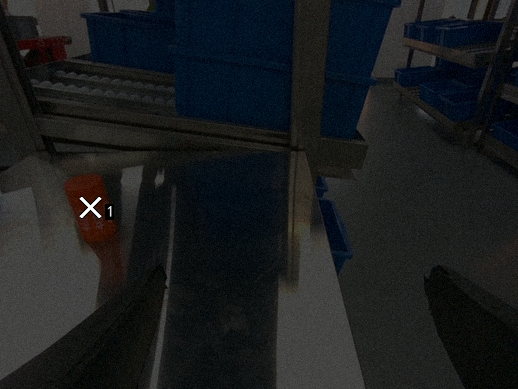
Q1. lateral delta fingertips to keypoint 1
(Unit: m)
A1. Should be 0.243 metres to the left.

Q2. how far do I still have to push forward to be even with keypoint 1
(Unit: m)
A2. 0.282 metres.

